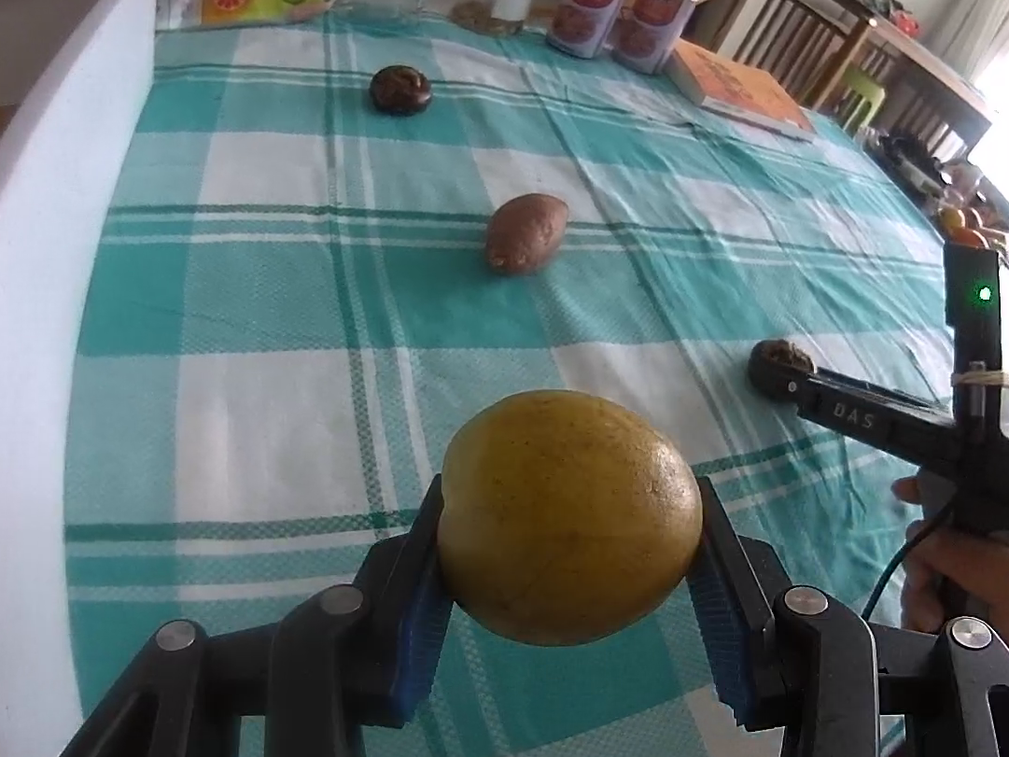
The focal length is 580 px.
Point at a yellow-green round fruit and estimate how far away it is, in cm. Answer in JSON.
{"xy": [567, 505], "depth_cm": 8.5}
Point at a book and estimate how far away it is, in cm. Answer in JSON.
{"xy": [728, 88], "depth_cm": 64.0}
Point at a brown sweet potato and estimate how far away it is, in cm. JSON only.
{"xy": [526, 231], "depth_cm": 28.8}
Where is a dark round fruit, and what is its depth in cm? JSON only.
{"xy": [401, 91], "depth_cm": 36.4}
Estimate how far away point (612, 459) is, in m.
0.089
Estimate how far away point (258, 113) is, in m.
0.323
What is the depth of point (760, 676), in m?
0.063
